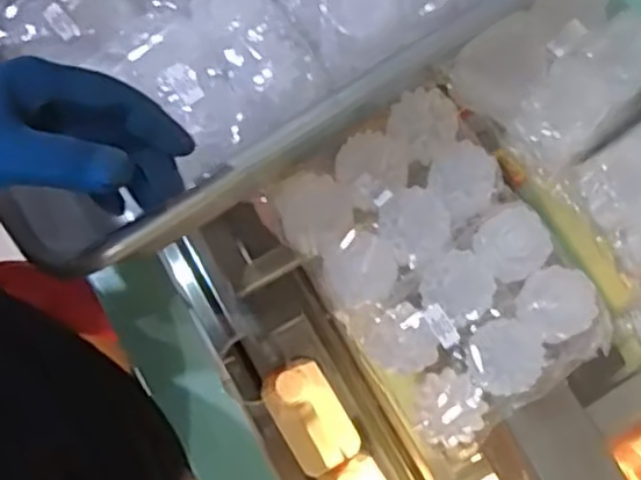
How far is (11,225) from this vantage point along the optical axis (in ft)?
1.657

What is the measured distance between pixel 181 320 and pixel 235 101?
0.275m

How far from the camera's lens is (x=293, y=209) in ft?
1.989

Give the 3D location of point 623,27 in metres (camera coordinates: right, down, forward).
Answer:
(0.240, -0.170, 0.592)

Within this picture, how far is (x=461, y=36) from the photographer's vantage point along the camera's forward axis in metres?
0.534

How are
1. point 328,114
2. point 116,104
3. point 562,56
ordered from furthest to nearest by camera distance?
point 562,56 > point 328,114 > point 116,104

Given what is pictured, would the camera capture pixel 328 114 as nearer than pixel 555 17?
Yes

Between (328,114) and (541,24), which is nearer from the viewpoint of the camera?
(328,114)

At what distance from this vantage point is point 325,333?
3.357 ft

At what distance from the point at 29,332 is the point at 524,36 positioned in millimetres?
416

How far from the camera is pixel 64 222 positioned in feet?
1.956

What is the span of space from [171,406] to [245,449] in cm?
7.1

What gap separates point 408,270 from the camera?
59.8cm

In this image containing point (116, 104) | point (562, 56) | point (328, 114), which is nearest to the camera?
point (116, 104)

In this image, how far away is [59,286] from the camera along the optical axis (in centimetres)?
62.8

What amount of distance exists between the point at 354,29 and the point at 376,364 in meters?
0.247

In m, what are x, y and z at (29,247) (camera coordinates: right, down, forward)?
(-0.184, 0.005, 0.507)

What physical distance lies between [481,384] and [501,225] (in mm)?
125

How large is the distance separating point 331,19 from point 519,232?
21.7cm

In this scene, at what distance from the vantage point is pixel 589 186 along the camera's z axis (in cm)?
58.7

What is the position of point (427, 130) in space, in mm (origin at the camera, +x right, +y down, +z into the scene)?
(87, -89, 618)

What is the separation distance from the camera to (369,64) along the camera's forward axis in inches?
20.69
